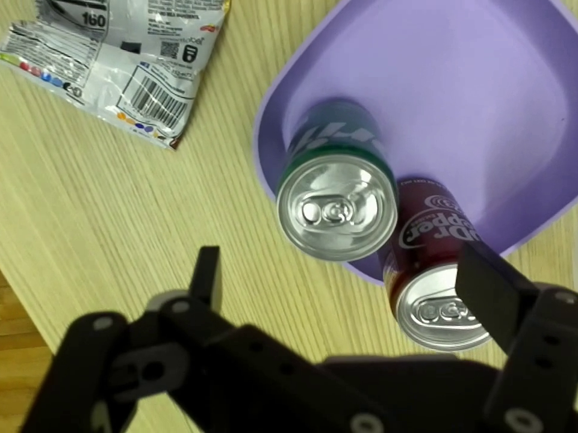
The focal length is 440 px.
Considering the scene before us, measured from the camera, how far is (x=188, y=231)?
33.3 cm

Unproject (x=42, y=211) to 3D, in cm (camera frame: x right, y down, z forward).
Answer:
(-19.4, -0.4, 33.2)

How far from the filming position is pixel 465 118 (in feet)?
0.931

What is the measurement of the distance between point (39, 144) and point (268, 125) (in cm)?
17.2

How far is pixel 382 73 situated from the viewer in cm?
27.4

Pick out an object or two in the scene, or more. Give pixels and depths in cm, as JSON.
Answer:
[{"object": "Sprite can", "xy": [338, 207], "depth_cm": 19.8}, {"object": "Dr Pepper can", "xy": [433, 310], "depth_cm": 22.0}, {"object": "shallow purple dish", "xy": [470, 79], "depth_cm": 27.4}]

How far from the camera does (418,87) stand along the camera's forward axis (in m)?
0.277

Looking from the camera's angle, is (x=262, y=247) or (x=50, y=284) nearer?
(x=262, y=247)

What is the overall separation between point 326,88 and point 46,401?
24.1cm

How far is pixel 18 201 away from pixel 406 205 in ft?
0.943

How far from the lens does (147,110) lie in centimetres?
27.6

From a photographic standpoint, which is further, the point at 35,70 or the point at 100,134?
the point at 100,134

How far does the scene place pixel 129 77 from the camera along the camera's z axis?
10.41 inches

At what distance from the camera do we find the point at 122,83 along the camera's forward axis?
26.6 cm

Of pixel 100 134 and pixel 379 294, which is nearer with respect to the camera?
pixel 100 134

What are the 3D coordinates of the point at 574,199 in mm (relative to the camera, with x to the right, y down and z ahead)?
(168, -10, 273)

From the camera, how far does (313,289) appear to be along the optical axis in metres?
0.350

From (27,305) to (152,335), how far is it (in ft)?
1.105
